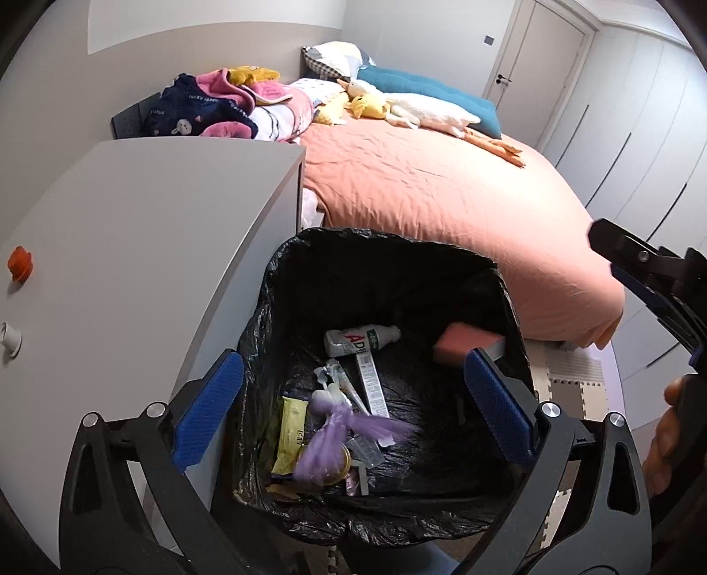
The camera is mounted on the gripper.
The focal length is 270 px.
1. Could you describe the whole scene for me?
This is a bedroom with a grey tabletop on the left, a bed topped with soft toys and bedding behind it, and pale cabinets and a door on the right. In the foreground, a gripper reaches over a bin lined with a black bag, which holds a few discarded items. A person's fingers are visible at the right edge.
2. If you measured straight from the bed seen at (442, 190) to the white bottle seen at (360, 339) with a ruler, what would you get? Tell me briefly.
Straight line: 67.0 cm.
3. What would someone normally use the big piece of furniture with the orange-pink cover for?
It is a bed, used for sleeping and resting.
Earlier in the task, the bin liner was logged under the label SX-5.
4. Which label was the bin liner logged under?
SX-5
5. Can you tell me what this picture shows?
A gripper with blue pads is held over a black-lined bin containing some rubbish, in a bedroom.
